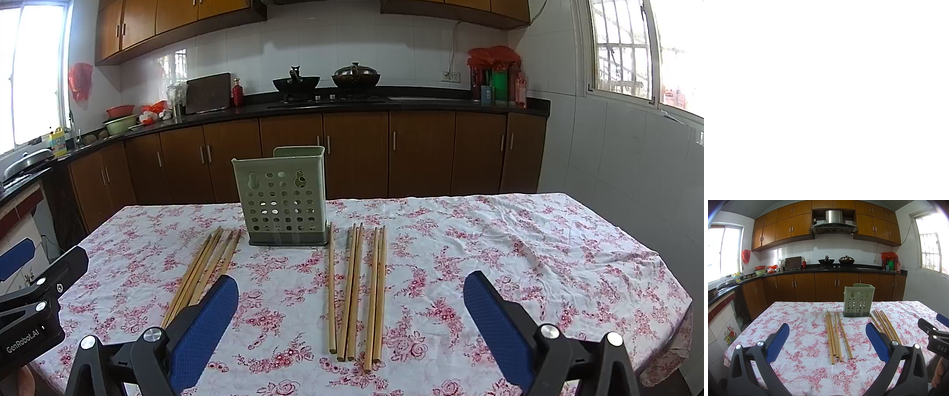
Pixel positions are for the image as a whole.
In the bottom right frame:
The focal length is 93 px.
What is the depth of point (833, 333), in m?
0.312
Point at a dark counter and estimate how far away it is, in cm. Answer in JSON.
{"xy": [836, 268], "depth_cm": 155.3}
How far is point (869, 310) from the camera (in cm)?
40.7
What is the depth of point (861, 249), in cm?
184.0
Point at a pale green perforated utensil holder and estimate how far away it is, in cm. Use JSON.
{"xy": [858, 301], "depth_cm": 38.8}
